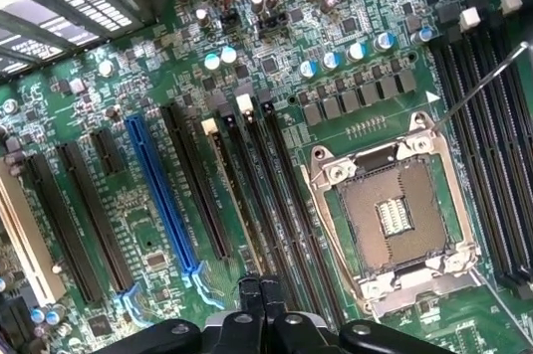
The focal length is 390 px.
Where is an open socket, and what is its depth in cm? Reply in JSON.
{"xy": [396, 215], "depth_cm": 21.6}
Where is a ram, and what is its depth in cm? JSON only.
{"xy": [236, 195], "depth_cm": 21.6}
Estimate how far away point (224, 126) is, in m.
0.21
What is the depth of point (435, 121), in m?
0.21
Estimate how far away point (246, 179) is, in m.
0.21
